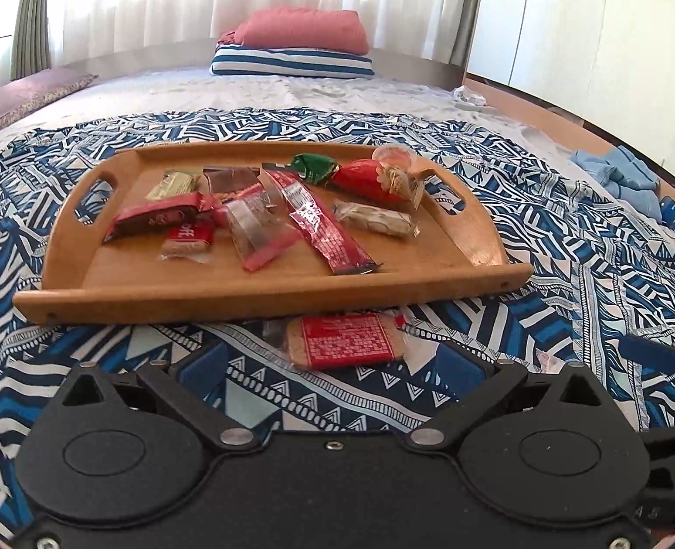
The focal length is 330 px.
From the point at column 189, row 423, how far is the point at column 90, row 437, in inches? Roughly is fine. 1 inch.
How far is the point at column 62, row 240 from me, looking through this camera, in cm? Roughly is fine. 17 centimetres.
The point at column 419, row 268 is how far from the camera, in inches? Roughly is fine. 9 inches.
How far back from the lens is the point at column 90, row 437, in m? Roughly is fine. 0.05 metres.
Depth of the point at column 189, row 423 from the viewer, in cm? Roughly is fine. 6 centimetres.
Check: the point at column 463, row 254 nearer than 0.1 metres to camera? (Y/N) N.
